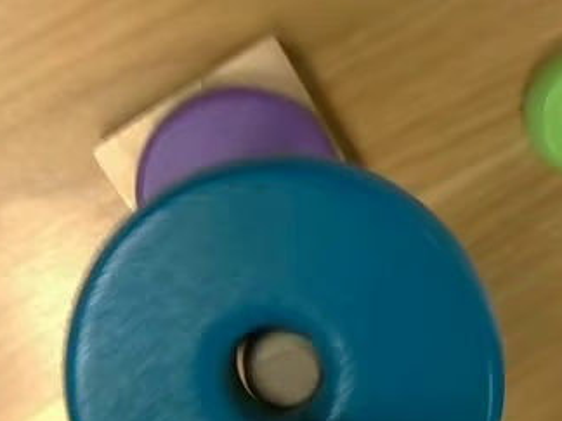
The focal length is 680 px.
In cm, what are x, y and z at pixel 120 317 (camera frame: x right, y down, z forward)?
(-2.4, 1.6, 10.2)

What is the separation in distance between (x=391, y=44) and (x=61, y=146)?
0.14 meters

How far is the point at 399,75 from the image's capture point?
290mm

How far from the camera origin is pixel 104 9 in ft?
0.89

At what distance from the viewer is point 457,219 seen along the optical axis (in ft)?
1.00

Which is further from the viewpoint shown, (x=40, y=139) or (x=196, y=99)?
(x=40, y=139)

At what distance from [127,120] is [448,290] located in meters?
0.21

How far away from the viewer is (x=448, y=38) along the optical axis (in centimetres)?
28.9

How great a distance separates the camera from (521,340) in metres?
0.32

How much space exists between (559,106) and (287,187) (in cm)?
21.5

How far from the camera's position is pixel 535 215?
0.31 meters

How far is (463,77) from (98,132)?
0.16 m

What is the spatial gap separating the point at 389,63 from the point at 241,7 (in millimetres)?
65

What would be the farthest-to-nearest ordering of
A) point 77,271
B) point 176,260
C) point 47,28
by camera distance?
point 77,271
point 47,28
point 176,260

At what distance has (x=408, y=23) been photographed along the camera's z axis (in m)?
0.29

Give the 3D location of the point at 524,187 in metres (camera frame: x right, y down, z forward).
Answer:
(0.109, -0.010, 0.307)

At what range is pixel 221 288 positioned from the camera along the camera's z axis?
101 millimetres

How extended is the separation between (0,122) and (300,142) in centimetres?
12.5

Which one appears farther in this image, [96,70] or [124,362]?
[96,70]

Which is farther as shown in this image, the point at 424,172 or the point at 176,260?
the point at 424,172

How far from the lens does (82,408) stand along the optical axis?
0.334 feet

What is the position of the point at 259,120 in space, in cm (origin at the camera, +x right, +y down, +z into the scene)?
(-0.8, -3.2, 24.7)

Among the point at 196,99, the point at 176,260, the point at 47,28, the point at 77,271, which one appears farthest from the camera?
the point at 77,271
